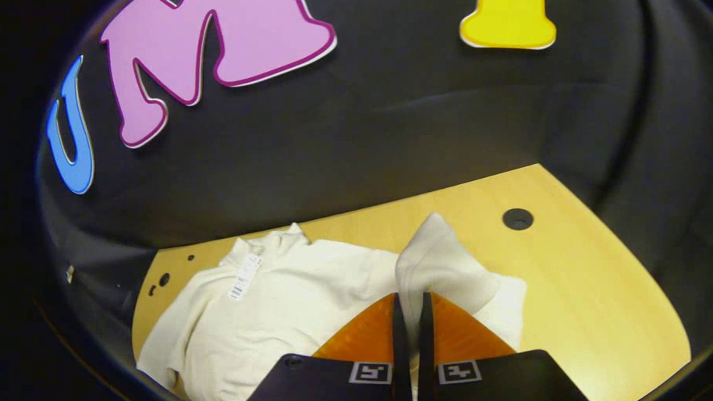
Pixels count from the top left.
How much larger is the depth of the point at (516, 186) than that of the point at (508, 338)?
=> My estimate is 20.7 cm.
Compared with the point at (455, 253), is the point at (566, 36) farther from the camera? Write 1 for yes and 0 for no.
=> 1
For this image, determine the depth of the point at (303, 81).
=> Estimated at 27.4 cm.
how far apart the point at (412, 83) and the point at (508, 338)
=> Around 37.9 cm.
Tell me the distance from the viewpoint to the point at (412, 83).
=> 29.4 cm from the camera.
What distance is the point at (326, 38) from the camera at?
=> Around 23.4 cm.
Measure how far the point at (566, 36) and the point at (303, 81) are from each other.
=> Around 42.7 cm.
